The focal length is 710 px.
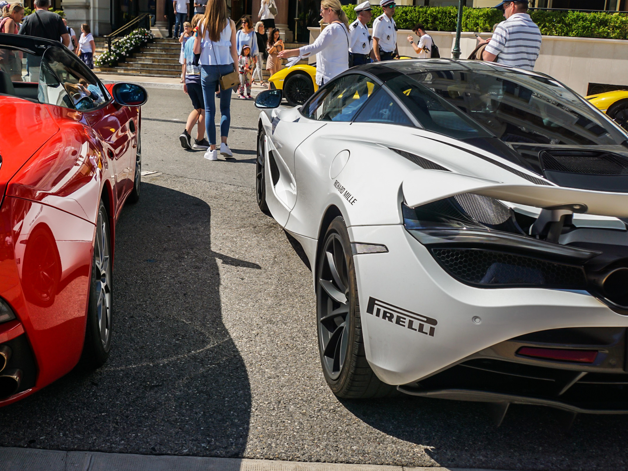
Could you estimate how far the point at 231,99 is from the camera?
1559 cm

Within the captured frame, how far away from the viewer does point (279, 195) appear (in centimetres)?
426

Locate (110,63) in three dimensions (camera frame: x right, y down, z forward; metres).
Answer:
(-6.13, -5.20, 21.25)

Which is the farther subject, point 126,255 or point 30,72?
point 126,255

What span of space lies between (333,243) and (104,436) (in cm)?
115

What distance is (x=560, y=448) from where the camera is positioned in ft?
8.50

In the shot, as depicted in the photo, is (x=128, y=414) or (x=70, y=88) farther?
(x=70, y=88)

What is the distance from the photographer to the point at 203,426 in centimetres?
256

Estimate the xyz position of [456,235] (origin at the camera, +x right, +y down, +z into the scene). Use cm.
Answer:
(43, 0, 220)

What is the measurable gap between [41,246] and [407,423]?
1.47 metres

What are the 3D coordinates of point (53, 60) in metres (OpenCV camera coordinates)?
(-1.44, -0.96, 3.87)

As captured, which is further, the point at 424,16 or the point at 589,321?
the point at 424,16

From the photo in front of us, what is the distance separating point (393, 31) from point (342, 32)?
2.74 m

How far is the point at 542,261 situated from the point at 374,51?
8456 mm

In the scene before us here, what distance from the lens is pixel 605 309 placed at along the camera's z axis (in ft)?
6.87

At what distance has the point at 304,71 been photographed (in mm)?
13434

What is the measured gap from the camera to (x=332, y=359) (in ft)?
9.39

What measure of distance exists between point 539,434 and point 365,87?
6.79ft

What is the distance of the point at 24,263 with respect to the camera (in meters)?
2.08

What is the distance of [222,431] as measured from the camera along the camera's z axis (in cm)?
253

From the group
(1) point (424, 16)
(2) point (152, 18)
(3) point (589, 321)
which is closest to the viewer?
(3) point (589, 321)

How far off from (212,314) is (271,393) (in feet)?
2.87

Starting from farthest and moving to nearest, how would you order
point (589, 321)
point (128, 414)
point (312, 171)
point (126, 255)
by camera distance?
point (126, 255)
point (312, 171)
point (128, 414)
point (589, 321)
